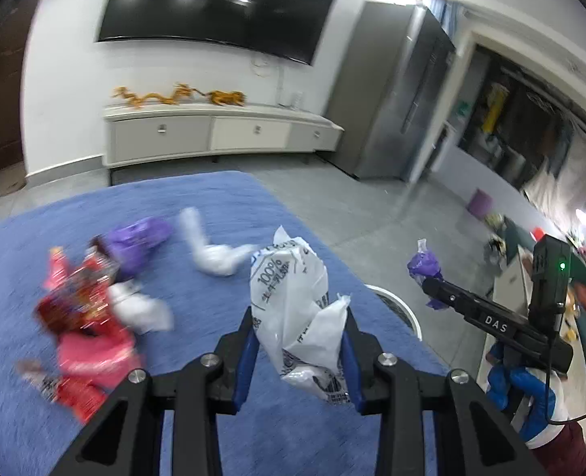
Input: Find the distance between pixel column 371, row 365 and the camera. Report lengths in mm.
Output: 77 mm
Input: Is it the case that pixel column 416, row 159 lies farther from the camera than pixel column 307, row 450?
Output: yes
Input: camera to pixel column 119, row 99 distance pls
Report lengths in mm.
Output: 992 mm
